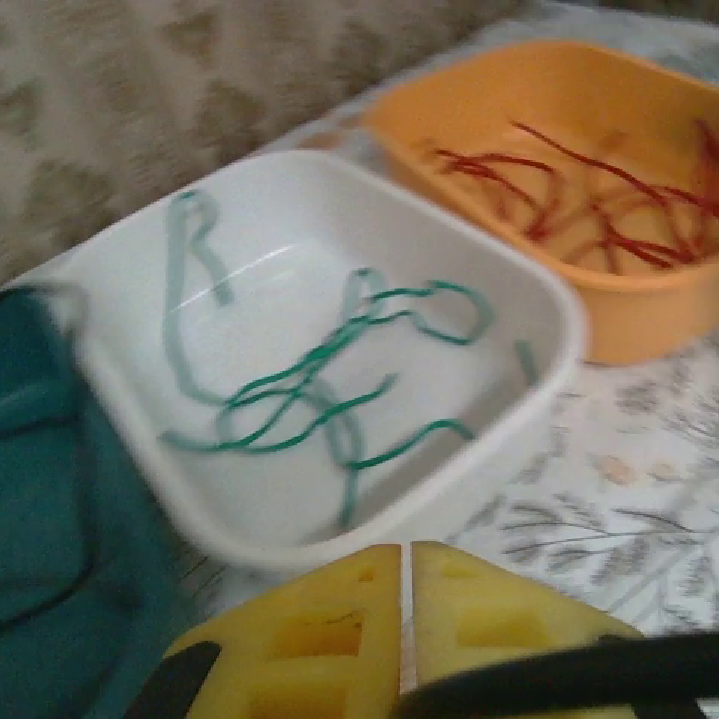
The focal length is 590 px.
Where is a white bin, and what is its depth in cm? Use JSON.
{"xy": [303, 210], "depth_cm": 35.7}
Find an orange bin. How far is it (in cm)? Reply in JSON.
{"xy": [664, 324], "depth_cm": 24.7}
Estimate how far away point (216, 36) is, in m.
0.447
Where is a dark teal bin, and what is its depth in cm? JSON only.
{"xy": [3, 508], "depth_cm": 27.4}
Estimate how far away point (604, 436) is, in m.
0.253
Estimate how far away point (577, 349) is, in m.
0.204
